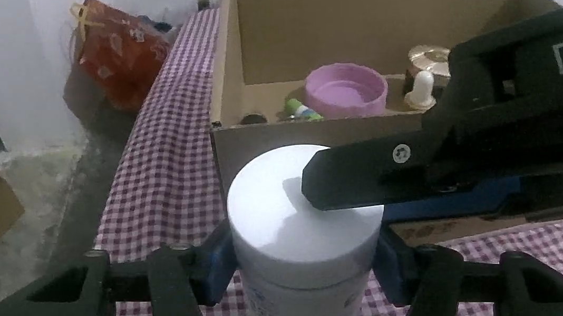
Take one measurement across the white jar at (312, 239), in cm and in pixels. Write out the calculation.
True size: about 4.3 cm
Edges: (233, 241), (377, 238)
Size in pixels = sqrt((377 - 233)^2 + (241 - 238)^2) = 144 px
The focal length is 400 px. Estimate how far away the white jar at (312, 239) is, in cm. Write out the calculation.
Depth = focal length * true size / size in pixels = 400 * 4.3 / 144 = 11.9 cm
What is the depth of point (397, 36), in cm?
37.5
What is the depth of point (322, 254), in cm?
10.6
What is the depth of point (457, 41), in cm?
38.9
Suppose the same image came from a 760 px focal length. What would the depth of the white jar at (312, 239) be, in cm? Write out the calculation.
Depth = focal length * true size / size in pixels = 760 * 4.3 / 144 = 22.7 cm
